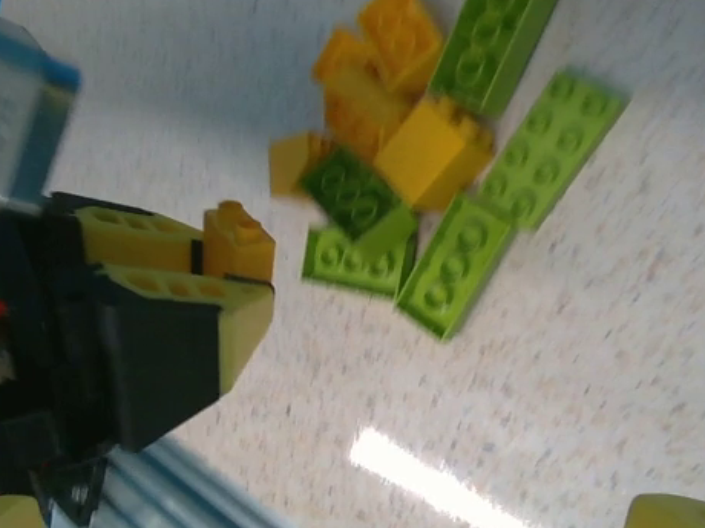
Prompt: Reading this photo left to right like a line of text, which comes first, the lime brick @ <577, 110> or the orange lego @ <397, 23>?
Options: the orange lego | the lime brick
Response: the orange lego

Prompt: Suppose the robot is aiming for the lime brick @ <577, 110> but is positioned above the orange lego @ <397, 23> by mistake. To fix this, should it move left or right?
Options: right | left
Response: right

